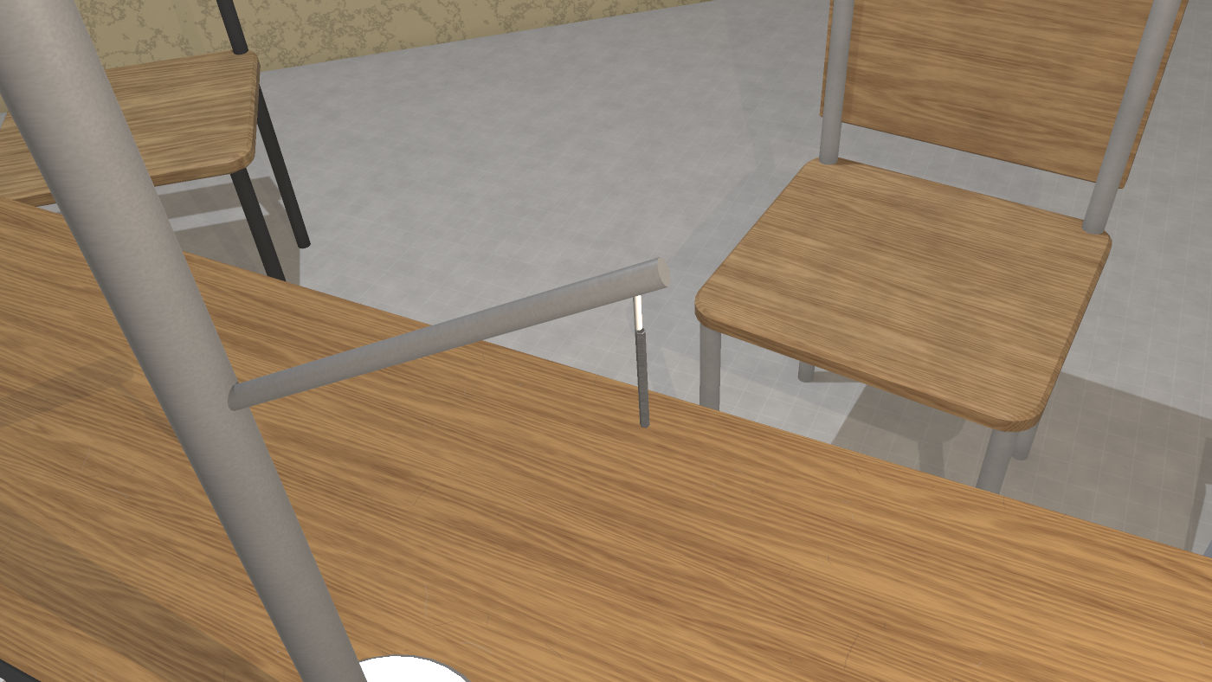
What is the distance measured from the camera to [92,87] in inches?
10.38

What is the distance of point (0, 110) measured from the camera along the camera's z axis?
2.767 metres

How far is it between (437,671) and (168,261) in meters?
0.348

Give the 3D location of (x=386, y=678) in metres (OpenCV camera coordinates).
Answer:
(-0.125, 0.193, 0.573)

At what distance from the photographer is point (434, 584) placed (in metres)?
0.635

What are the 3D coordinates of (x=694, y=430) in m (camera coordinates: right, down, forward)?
(0.063, 0.064, 0.718)

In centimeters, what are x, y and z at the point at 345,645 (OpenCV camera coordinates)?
(-11.8, 13.7, 45.4)

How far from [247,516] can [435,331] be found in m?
0.125

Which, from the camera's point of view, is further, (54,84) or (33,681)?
(33,681)

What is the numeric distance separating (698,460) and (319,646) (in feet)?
1.072

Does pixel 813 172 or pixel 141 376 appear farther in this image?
pixel 813 172

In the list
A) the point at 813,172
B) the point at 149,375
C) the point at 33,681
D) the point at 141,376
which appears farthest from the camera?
the point at 813,172

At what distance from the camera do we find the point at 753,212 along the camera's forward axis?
221.4 cm

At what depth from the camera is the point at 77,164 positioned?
27.0cm

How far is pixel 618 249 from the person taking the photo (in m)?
2.143

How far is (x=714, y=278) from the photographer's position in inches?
52.16

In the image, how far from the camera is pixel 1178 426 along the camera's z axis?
66.46 inches

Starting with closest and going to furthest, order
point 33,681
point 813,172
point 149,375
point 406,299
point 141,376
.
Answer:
point 149,375
point 33,681
point 141,376
point 813,172
point 406,299

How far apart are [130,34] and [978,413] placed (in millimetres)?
2498

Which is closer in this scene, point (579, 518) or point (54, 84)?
point (54, 84)

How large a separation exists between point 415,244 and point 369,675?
169.8cm

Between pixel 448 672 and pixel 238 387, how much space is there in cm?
29.3

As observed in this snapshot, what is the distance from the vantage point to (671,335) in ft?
6.338
